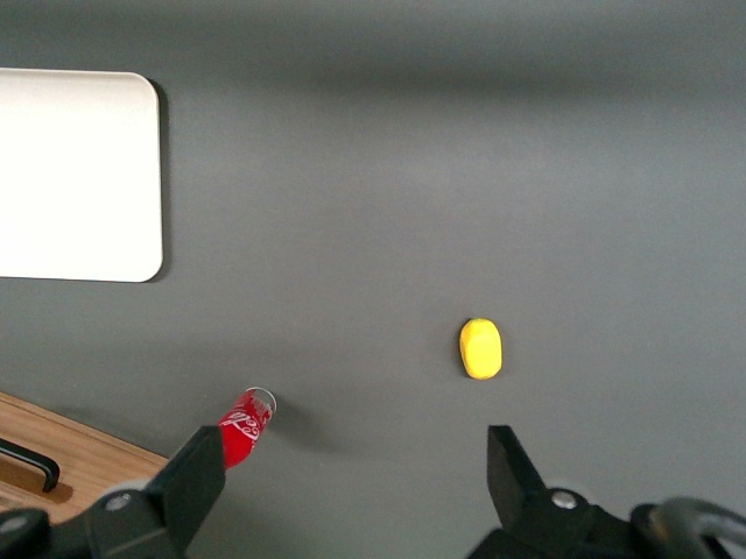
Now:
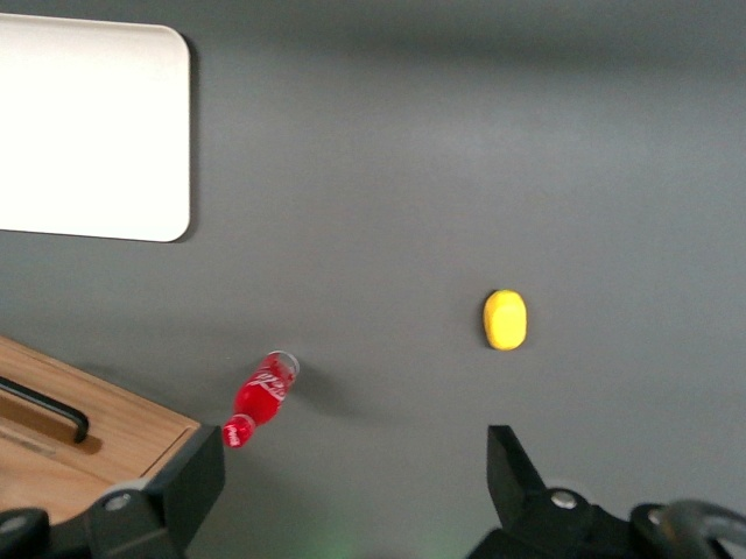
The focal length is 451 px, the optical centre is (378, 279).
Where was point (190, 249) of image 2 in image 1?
[164, 289]
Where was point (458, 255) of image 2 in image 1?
[431, 285]
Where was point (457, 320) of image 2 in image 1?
[433, 350]
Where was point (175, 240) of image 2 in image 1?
[149, 280]
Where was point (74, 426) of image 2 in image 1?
[42, 474]
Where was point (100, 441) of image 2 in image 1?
[71, 489]
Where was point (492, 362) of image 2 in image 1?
[469, 391]
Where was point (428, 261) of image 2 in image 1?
[401, 292]
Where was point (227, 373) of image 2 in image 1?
[205, 411]
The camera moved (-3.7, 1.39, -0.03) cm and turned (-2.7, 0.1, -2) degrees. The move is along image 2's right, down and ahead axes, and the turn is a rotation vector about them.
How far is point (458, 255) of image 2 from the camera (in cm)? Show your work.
Same point in image 1: (431, 285)
Lens distortion: small
Without the rotation = (431, 285) rotated by (2.7, -0.1, 2) degrees = (430, 266)
Disparity in x = 430 - 458 = -28 px
Pixels from centre = 430 - 378 = 52 px
Depth = (focal length · move right - pixels from centre · move ahead) / disparity = (451 · (-3.7) - 52 · (-0.03)) / (-28) = (-1668.7 - (-1.56)) / (-28) = -1667.14 / (-28) = 59.5 cm
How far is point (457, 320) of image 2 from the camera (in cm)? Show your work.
Same point in image 1: (433, 350)
Lens distortion: small
Without the rotation = (433, 350) rotated by (2.7, -0.1, 2) degrees = (430, 330)
Disparity in x = 430 - 457 = -27 px
Pixels from centre = 430 - 378 = 52 px
Depth = (focal length · move right - pixels from centre · move ahead) / disparity = (451 · (-3.7) - 52 · (-0.03)) / (-27) = (-1668.7 - (-1.56)) / (-27) = -1667.14 / (-27) = 61.7 cm
